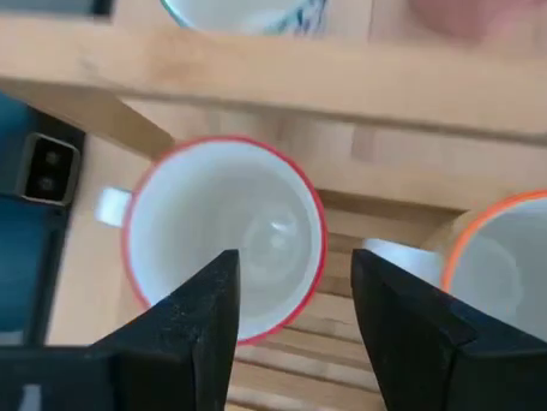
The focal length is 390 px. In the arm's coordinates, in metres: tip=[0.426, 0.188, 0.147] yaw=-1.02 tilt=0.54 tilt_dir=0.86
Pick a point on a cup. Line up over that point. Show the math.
Cup: pixel (542, 260)
Going straight down, the gripper lands at: (312, 262)
Gap right in the image: about 0.110 m
Gap up in the image: about 0.000 m
Image right, in the arm's axes = (cos(yaw), sin(yaw)) = (cos(-1.02), sin(-1.02)) = (0.523, -0.852)
Image up, in the arm's axes = (-sin(yaw), cos(yaw)) = (0.852, 0.523)
Move = gap right * image right + gap up * image up = 0.110 * (0.523, -0.852) + 0.000 * (0.852, 0.523) = (0.058, -0.094) m
Goal = tip + move = (0.426, 0.188) + (0.058, -0.094) = (0.484, 0.094) m
Length of the move = sqrt(0.058^2 + (-0.094)^2) = 0.110 m
Already lined up (within 0.02 m)? 0.110 >= 0.02, so no
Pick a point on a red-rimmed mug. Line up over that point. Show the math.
Red-rimmed mug: pixel (224, 196)
Going straight down, the gripper lands at: (312, 262)
Gap right in the image: about -0.041 m
Gap up in the image: about 0.030 m
Image right, in the arm's axes = (cos(yaw), sin(yaw)) = (cos(-1.02), sin(-1.02)) = (0.523, -0.852)
Image up, in the arm's axes = (-sin(yaw), cos(yaw)) = (0.852, 0.523)
Move = gap right * image right + gap up * image up = -0.041 * (0.523, -0.852) + 0.030 * (0.852, 0.523) = (0.004, 0.051) m
Goal = tip + move = (0.426, 0.188) + (0.004, 0.051) = (0.430, 0.239) m
Length of the move = sqrt(0.004^2 + 0.051^2) = 0.051 m
Already lined up (within 0.02 m)? 0.051 >= 0.02, so no
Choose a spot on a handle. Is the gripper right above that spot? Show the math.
Handle: pixel (115, 198)
Going straight down, the gripper lands at: (312, 262)
Gap right in the image: about -0.085 m
Gap up in the image: about 0.028 m
Image right, in the arm's axes = (cos(yaw), sin(yaw)) = (cos(-1.02), sin(-1.02)) = (0.523, -0.852)
Image up, in the arm's axes = (-sin(yaw), cos(yaw)) = (0.852, 0.523)
Move = gap right * image right + gap up * image up = -0.085 * (0.523, -0.852) + 0.028 * (0.852, 0.523) = (-0.021, 0.087) m
Goal = tip + move = (0.426, 0.188) + (-0.021, 0.087) = (0.405, 0.275) m
Length of the move = sqrt((-0.021)^2 + 0.087^2) = 0.089 m
Lined up (within 0.02 m)? 0.089 >= 0.02, so no
